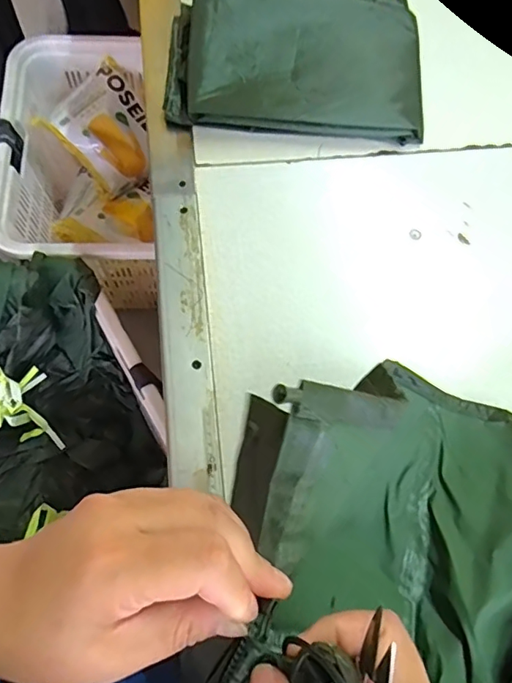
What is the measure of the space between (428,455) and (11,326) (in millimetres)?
930

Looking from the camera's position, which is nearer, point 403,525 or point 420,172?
point 403,525

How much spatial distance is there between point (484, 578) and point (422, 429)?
13.4cm

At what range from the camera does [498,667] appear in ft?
1.30

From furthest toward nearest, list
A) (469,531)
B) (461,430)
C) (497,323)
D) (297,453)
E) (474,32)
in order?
(474,32) → (497,323) → (461,430) → (469,531) → (297,453)

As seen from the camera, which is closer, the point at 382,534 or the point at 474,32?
the point at 382,534

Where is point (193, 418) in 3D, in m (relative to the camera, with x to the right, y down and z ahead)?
(-0.061, 0.076, 0.496)

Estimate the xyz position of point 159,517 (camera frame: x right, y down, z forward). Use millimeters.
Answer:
(-38, 69, 195)

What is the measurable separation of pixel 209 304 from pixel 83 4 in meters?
1.57

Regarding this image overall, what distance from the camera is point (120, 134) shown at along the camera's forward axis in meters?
1.31

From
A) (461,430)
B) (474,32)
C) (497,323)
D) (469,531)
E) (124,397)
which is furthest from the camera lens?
(124,397)

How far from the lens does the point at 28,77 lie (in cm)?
130.1

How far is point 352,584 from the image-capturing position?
44.6 cm

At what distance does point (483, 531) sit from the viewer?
0.44 m

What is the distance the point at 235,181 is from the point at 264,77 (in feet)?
0.42

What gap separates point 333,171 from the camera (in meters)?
0.61

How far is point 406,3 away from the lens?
0.70 m

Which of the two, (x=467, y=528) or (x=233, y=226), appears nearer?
(x=467, y=528)

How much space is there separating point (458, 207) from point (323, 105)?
0.20 meters

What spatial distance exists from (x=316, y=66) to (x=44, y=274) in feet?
2.22

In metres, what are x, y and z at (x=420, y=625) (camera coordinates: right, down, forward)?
(0.139, 0.242, 0.422)

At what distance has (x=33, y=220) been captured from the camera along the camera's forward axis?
1.28 m

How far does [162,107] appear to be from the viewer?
2.069 ft
